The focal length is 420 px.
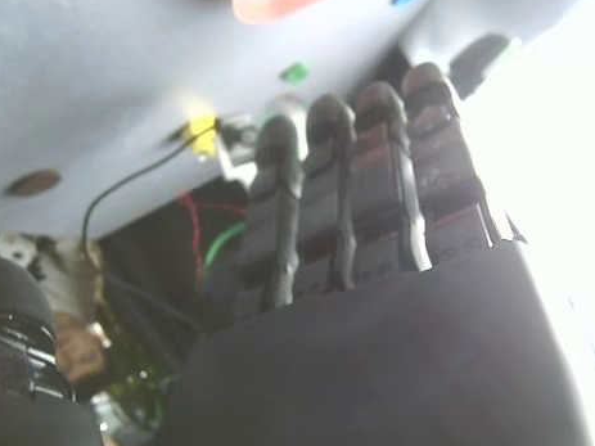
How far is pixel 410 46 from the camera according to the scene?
1.945ft

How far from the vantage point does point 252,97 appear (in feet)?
1.66

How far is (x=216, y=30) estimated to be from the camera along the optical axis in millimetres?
325

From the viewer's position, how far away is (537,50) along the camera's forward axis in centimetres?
47.3

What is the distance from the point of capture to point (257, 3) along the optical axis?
0.29 meters

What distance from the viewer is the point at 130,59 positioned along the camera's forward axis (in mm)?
304

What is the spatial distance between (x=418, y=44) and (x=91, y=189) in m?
0.47

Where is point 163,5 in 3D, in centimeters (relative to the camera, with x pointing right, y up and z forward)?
(-8.3, 13.6, 26.7)

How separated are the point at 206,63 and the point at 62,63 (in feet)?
0.41

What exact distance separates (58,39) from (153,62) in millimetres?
82

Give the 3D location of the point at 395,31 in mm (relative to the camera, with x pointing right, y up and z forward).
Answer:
(130, 254, 564)

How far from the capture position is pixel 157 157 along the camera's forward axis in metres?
0.53

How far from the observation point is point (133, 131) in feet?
1.38

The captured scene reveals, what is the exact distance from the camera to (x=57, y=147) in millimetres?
370

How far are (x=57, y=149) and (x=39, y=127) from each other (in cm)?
5.1

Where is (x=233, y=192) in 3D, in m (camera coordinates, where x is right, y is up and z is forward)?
(-0.127, 0.061, 0.838)
